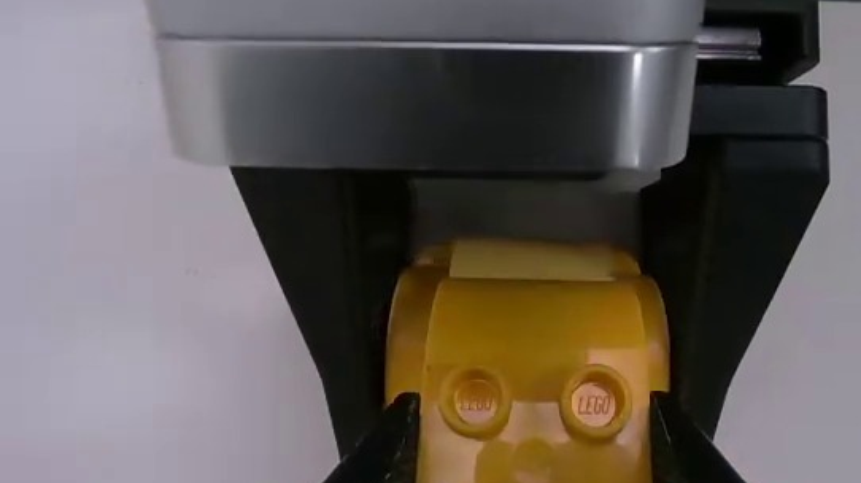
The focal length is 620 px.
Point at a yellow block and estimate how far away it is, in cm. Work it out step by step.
Location: (531, 347)
Opposite edges: (421, 411), (647, 411)
Span in the image = 647 - 421 = 226 px
True span ~ 3.3 cm
Depth = focal length * true span / span in the image = 620 * 3.3 / 226 = 9.1 cm
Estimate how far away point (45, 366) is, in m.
0.152
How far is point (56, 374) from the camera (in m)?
0.150
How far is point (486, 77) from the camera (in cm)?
6.8
